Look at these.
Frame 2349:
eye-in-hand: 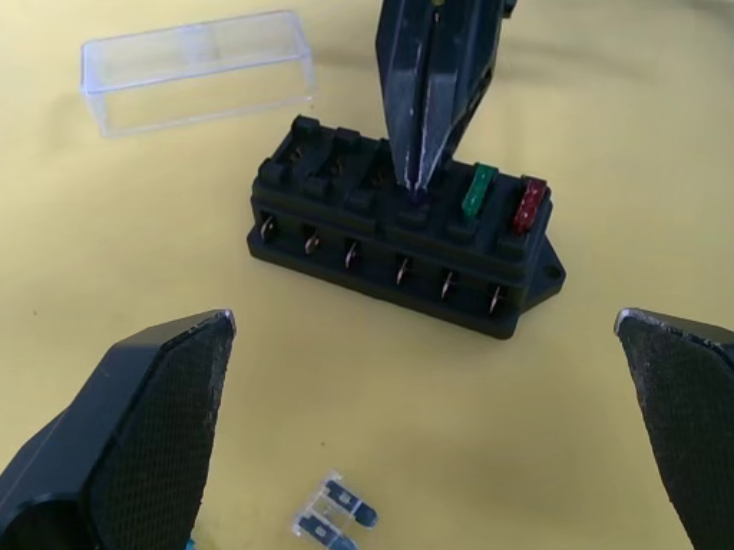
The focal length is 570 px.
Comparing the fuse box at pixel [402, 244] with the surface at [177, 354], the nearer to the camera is the surface at [177, 354].
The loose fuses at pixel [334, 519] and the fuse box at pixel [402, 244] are 8 centimeters apart.
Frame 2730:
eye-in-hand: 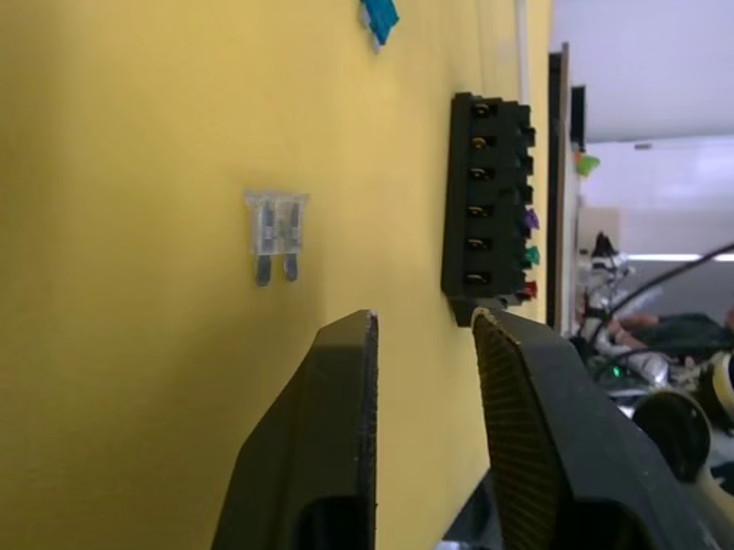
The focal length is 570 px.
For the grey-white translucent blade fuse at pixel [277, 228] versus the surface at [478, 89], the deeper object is the surface at [478, 89].
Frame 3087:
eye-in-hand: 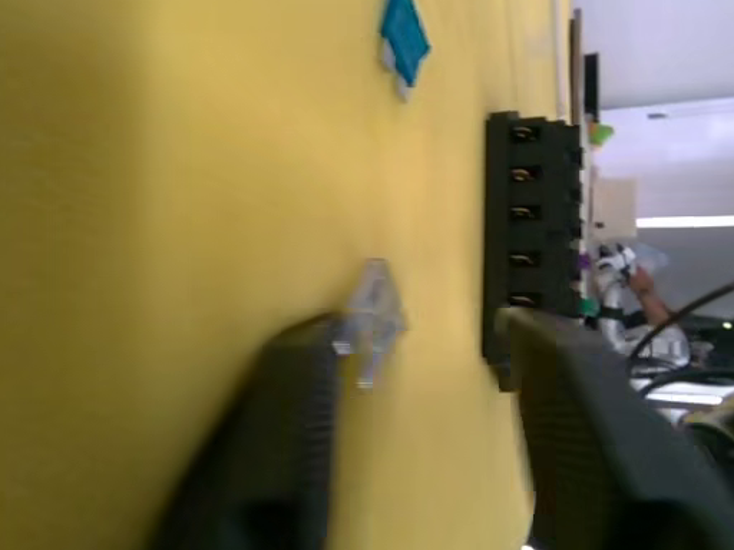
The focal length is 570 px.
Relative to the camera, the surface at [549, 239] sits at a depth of 20 centimeters.
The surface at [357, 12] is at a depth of 11 centimeters.
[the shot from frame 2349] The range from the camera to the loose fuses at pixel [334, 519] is 14 centimeters.
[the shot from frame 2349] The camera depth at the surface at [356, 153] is 18 centimeters.
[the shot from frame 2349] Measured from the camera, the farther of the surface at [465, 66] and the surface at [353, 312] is the surface at [353, 312].
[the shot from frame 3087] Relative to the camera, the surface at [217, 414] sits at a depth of 7 centimeters.
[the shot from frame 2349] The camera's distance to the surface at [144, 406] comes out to 7 centimeters.
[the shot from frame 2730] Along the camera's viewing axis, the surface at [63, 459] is 7 centimeters out.
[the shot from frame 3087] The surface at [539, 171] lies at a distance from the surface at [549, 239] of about 3 centimeters.
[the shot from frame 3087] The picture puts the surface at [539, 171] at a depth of 21 centimeters.
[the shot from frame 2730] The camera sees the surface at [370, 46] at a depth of 17 centimeters.
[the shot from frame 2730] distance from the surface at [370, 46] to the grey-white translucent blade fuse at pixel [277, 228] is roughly 8 centimeters
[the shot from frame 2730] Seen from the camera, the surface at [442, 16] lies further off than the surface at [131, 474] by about 17 centimeters.
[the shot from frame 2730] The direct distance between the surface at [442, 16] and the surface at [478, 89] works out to 7 centimeters.
